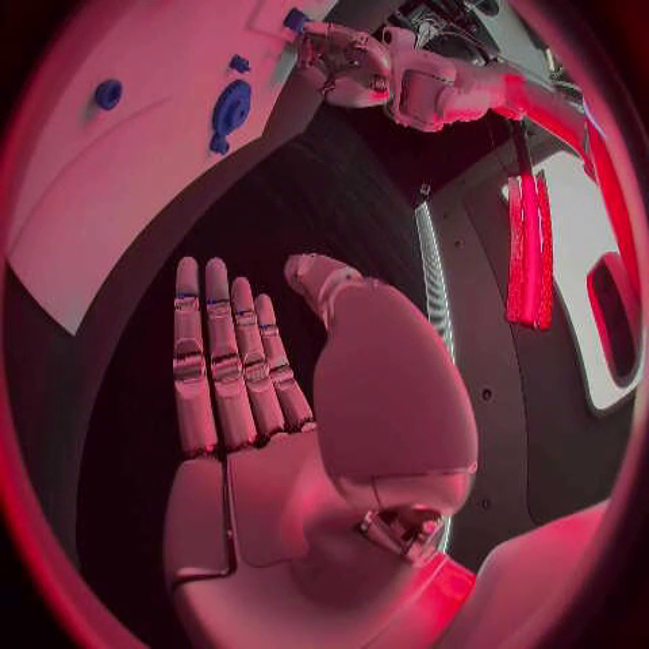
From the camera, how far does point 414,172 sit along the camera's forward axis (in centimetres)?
233.1

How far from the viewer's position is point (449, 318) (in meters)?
1.671

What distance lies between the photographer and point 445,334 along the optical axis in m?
1.643

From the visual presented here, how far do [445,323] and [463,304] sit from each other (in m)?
0.255

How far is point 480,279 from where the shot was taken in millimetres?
1435

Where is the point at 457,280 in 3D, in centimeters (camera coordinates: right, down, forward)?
(156.3, -39.1, 170.4)

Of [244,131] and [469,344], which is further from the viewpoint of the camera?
[469,344]

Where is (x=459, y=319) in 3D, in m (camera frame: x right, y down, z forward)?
(1.433, -0.030, 1.561)

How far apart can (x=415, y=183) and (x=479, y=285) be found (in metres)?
1.857

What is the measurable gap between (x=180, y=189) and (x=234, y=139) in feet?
0.390

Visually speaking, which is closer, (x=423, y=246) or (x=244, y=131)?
(x=244, y=131)

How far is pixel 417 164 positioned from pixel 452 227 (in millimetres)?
1066

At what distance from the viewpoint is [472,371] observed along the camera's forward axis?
126.9 cm

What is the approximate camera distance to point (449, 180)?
2194mm

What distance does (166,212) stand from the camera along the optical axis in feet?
0.586

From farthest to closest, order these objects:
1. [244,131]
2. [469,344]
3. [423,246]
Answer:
[423,246]
[469,344]
[244,131]

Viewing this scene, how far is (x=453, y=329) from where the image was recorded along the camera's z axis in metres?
1.584

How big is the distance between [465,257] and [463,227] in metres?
0.414

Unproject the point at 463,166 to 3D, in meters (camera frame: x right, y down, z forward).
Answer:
(2.270, -1.997, 1.943)

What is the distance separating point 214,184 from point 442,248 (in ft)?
8.599

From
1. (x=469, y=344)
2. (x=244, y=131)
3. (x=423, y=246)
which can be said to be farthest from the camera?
(x=423, y=246)

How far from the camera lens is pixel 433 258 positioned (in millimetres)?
2152
